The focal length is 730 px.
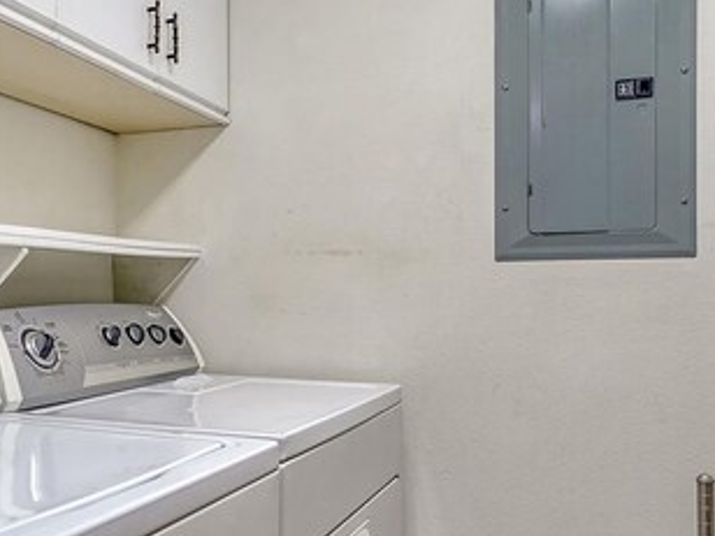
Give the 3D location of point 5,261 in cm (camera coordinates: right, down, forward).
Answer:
(-69, -1, 133)

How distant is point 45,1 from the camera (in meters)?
1.26

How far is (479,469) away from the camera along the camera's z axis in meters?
1.79

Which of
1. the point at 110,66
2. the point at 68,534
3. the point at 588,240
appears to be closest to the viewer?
the point at 68,534

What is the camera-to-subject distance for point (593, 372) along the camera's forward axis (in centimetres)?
174

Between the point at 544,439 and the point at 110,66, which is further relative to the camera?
the point at 544,439

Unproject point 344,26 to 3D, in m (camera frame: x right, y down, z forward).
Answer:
(-0.04, -0.63, 1.91)

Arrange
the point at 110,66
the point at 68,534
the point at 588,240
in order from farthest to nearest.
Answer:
1. the point at 588,240
2. the point at 110,66
3. the point at 68,534

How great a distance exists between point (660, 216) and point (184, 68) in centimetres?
114

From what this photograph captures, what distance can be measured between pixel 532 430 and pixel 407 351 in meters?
0.34

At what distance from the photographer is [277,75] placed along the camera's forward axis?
1.95 meters

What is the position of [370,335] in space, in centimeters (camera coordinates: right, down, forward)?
(2, 17, 186)

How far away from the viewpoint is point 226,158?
1.99 meters

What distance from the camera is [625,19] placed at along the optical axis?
172 cm

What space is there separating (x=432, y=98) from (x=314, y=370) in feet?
2.44

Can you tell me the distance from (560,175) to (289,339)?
30.3 inches

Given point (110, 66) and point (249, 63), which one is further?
point (249, 63)

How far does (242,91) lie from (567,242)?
0.92m

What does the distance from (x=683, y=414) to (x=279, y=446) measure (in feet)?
3.43

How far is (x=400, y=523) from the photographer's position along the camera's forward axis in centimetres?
175

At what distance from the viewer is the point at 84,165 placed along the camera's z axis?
1930mm

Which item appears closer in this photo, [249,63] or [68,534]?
[68,534]

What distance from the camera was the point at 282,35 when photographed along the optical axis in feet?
6.41
